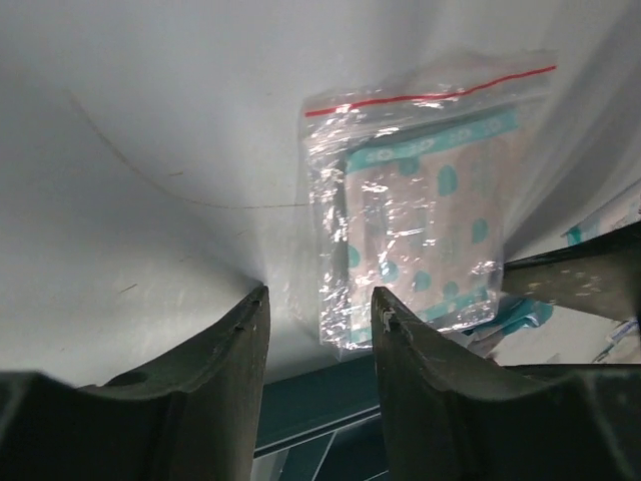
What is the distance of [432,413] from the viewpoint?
63 mm

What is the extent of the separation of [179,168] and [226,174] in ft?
0.040

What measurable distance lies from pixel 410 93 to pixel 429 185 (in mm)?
37

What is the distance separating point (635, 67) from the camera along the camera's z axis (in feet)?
0.531

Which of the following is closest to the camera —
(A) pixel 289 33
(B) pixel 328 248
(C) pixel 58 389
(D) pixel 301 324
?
(C) pixel 58 389

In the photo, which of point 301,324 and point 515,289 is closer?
point 301,324

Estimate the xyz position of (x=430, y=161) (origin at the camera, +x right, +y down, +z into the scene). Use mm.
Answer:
(37, -26, 144)

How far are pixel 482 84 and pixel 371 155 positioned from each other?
41mm

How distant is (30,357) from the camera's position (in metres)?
0.125

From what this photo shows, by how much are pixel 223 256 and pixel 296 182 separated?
3.2 centimetres

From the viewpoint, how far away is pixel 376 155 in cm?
13.3

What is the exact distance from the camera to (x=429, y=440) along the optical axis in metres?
0.065

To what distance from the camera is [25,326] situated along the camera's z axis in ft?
0.384

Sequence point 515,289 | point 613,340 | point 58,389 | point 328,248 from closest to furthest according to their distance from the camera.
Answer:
point 58,389 < point 328,248 < point 515,289 < point 613,340

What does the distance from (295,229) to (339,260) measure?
2.3 cm

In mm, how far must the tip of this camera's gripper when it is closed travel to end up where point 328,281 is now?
11

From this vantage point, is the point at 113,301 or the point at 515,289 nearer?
the point at 113,301

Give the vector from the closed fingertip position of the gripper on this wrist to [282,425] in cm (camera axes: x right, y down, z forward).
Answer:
(-1.4, 5.6, 2.7)

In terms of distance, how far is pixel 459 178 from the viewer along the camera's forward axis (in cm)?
15.5

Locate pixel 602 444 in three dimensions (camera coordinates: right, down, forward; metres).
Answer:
(0.021, 0.015, 0.031)

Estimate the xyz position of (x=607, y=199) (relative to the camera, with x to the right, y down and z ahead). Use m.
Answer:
(0.151, -0.021, 0.224)

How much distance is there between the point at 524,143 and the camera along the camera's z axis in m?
0.162

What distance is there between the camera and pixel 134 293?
0.126m

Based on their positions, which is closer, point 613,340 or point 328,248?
point 328,248

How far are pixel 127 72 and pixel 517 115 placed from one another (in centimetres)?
12.5

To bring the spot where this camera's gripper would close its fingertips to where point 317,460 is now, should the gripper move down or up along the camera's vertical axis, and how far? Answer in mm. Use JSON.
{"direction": "down", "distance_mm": 92}

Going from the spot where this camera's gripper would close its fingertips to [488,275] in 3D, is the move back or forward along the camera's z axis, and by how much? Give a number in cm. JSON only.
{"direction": "forward", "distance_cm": 4.3}
